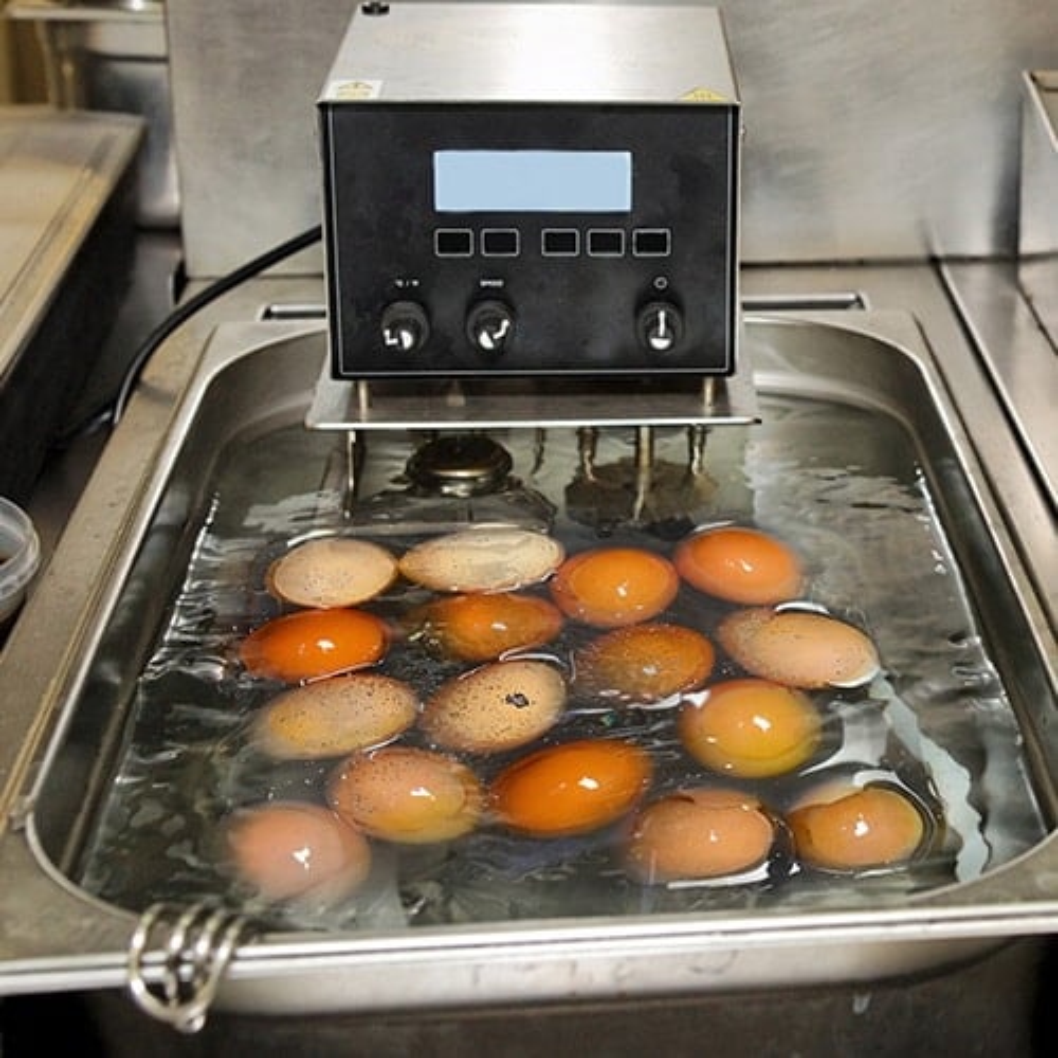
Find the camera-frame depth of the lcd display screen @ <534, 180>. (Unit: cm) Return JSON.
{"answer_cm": 111.6}
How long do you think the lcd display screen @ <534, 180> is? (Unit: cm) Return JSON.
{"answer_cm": 7.7}
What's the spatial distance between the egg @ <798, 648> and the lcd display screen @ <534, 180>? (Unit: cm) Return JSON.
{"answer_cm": 21.0}
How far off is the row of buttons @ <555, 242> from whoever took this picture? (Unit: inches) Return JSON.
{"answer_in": 44.5}
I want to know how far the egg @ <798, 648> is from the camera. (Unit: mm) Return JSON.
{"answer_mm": 1076}
